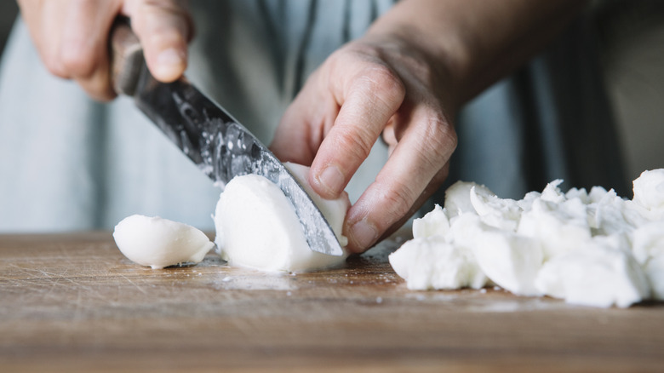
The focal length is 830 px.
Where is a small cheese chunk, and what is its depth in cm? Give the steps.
Position in the image: (160, 241)
Endpoints: (113, 234), (214, 246)
Size in the image = √((214 - 113)² + (246 - 234)²) = 102 px
True size ≈ 5.0 cm
Distance = focal length × true size / size in the image = 830 × 5.0 / 102 = 40.7 cm
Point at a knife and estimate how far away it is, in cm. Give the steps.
Position in the image: (208, 134)
Endpoints: (110, 48), (341, 249)
Size in the image = √((341 - 110)² + (249 - 48)²) = 306 px
True size ≈ 17.1 cm
Distance = focal length × true size / size in the image = 830 × 17.1 / 306 = 46.4 cm
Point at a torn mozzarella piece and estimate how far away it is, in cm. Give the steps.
Position in the image: (271, 225)
Endpoints: (214, 215), (346, 240)
Size in the image = √((346 - 214)² + (240 - 215)²) = 134 px
True size ≈ 6.5 cm
Distance = focal length × true size / size in the image = 830 × 6.5 / 134 = 40.3 cm
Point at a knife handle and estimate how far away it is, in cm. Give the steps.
Position in the image: (125, 57)
Endpoints: (123, 17), (128, 95)
Size in the image = √((128 - 123)² + (95 - 17)²) = 78 px
True size ≈ 5.0 cm
Distance = focal length × true size / size in the image = 830 × 5.0 / 78 = 53.2 cm
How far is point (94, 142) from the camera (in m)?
0.677
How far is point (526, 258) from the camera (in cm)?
34.2
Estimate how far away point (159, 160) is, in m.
0.664
